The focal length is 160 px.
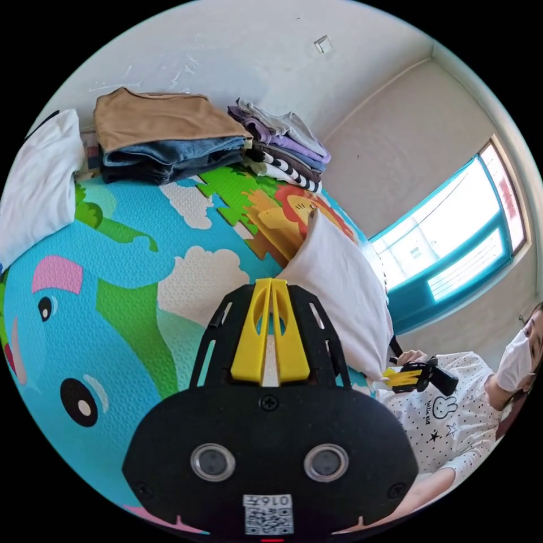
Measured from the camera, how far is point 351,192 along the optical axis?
4.663 feet

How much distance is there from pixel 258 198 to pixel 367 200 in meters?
1.56

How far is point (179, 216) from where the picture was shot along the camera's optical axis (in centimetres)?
21.3

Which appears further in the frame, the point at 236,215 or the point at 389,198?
the point at 389,198

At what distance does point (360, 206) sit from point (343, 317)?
1661 millimetres

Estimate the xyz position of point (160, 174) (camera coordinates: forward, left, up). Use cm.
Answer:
(19.8, 19.2, 17.5)

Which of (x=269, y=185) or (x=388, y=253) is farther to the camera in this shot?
(x=388, y=253)

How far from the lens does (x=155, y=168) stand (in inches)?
7.28

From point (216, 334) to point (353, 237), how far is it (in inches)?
28.51

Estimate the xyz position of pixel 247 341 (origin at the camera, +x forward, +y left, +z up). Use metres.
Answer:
(0.074, 0.012, -0.032)

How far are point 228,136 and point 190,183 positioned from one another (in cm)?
13.5

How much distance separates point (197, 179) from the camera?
0.916 ft

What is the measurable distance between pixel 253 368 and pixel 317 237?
0.836 feet

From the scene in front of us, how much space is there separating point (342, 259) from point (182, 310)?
0.984 ft

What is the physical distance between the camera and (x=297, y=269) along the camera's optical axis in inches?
8.92

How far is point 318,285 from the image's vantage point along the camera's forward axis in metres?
0.24

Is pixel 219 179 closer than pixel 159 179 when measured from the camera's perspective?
No

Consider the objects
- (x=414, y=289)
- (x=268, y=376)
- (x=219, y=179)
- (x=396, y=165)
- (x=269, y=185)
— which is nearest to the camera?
(x=268, y=376)

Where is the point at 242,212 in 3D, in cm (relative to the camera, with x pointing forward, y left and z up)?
(30.1, 6.1, 12.8)

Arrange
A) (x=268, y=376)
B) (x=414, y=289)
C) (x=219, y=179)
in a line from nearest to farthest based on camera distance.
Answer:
1. (x=268, y=376)
2. (x=219, y=179)
3. (x=414, y=289)

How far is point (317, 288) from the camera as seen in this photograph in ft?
0.77

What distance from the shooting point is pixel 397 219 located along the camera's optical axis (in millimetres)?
1301

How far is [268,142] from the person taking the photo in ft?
1.20
